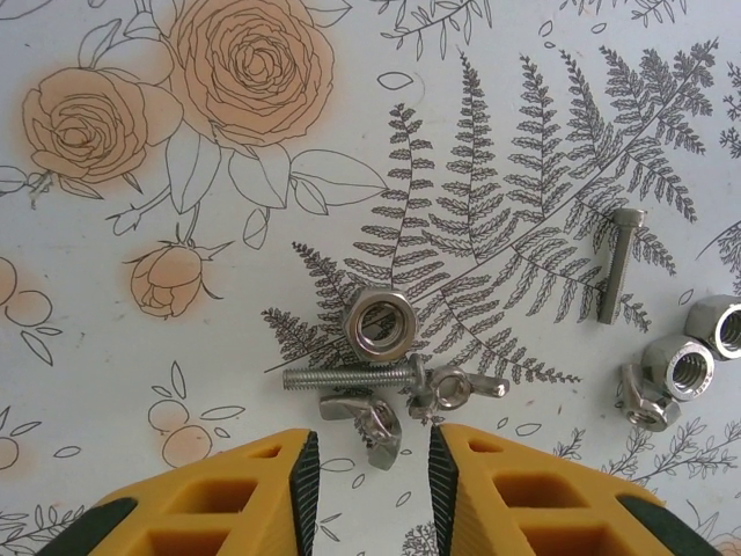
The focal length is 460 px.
best vertical move in the frame to get away from the screw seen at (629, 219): down
The hex nut seen at (713, 319) reaches the screw seen at (629, 219) after moving, by the camera's directions, 3.2cm to the left, 3.0cm up and 0.8cm back.
